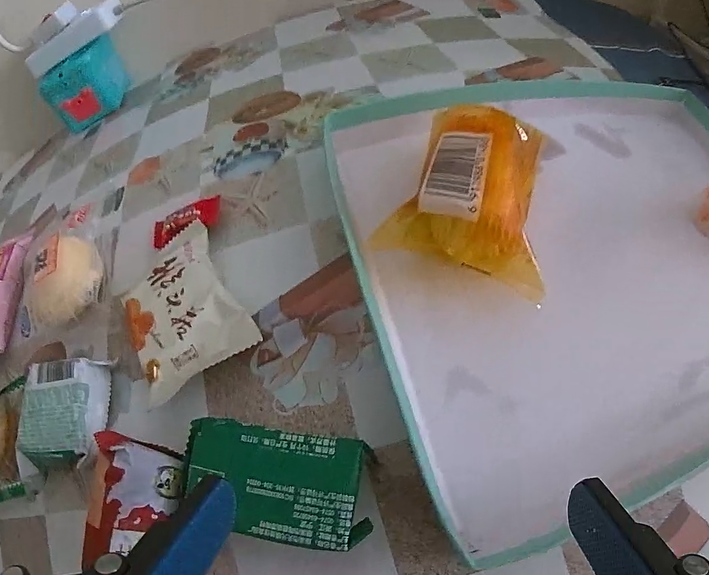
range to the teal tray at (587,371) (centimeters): 15
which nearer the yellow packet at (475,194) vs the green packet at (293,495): green packet
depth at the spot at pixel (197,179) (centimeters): 25
